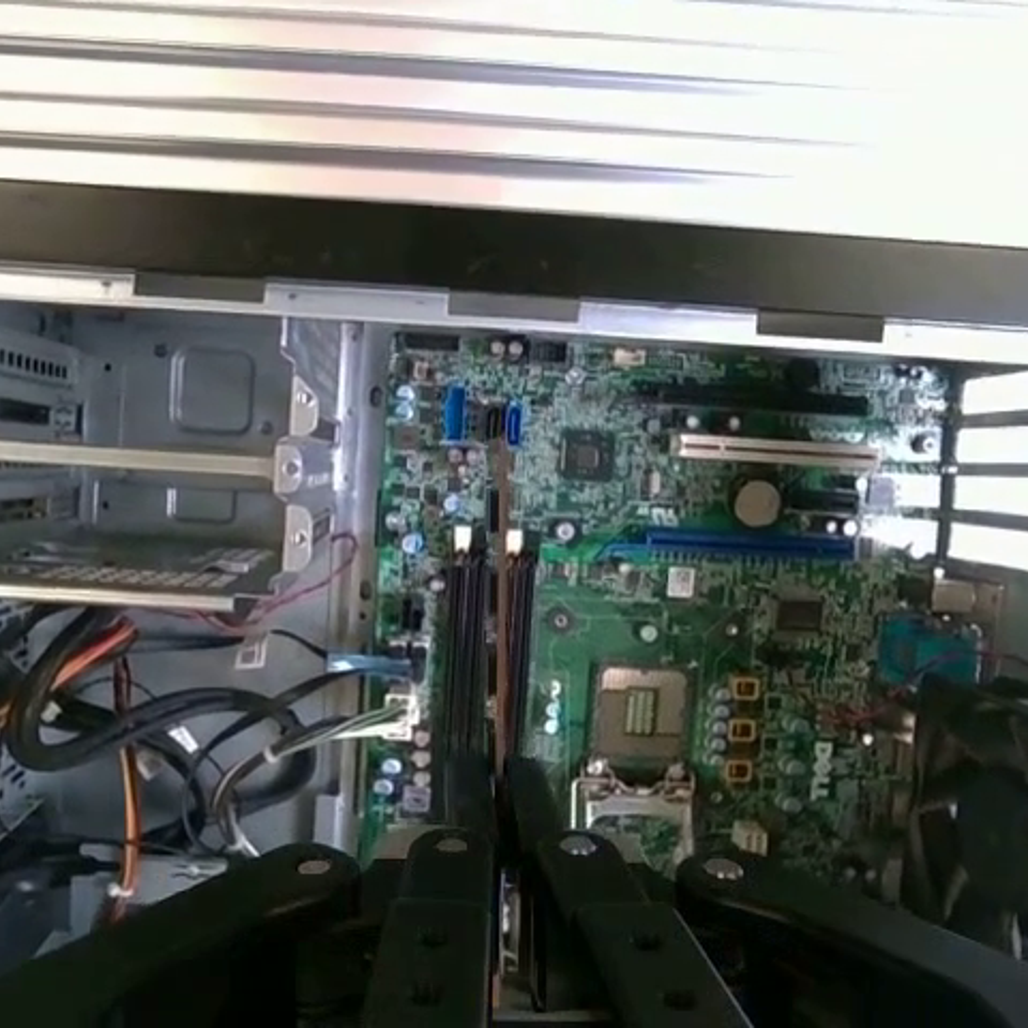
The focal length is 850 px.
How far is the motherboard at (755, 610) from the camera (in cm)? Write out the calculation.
Actual size ≈ 24.4 cm
Endpoints: (379, 591), (967, 621)
Size in pixels = √((967 − 379)² + (621 − 591)²) = 589 px
Distance from the camera = focal length × actual size / size in pixels = 850 × 24.4 / 589 = 35.2 cm
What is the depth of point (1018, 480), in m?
0.323
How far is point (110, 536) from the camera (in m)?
0.355
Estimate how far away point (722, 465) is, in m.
0.361
